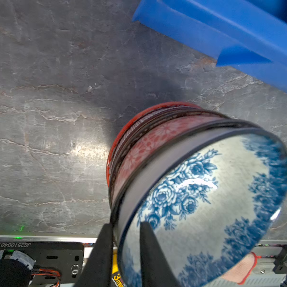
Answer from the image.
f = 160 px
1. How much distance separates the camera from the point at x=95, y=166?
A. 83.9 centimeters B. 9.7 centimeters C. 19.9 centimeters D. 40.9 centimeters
C
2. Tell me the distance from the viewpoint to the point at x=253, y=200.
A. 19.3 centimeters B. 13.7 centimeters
B
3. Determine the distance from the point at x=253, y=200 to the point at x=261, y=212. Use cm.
0.9 centimeters
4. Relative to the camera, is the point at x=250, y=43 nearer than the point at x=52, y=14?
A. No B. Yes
B
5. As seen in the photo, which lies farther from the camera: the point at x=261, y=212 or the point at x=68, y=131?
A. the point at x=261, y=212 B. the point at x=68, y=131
B
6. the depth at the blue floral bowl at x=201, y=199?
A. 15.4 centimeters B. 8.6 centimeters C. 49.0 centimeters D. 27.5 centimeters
A
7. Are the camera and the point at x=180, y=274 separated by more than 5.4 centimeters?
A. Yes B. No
A
